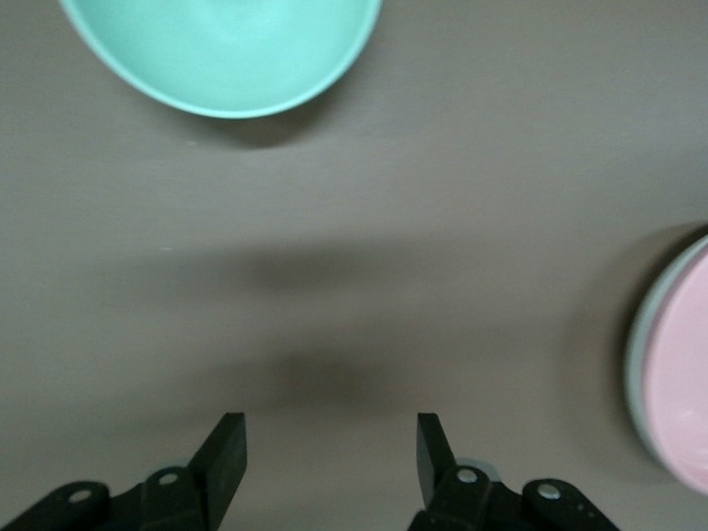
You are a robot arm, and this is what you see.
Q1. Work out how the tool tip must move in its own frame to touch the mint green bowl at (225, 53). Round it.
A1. Left 6 centimeters, then up 17 centimeters, then forward 7 centimeters.

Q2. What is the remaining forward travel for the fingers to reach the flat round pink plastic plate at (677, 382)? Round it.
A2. Approximately 14 centimeters.

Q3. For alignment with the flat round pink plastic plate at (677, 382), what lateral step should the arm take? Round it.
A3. Right 24 centimeters.

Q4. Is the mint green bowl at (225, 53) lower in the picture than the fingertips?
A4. No.

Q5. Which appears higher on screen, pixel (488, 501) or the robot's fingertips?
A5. The robot's fingertips.

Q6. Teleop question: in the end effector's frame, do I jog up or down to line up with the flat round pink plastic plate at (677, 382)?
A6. Down.

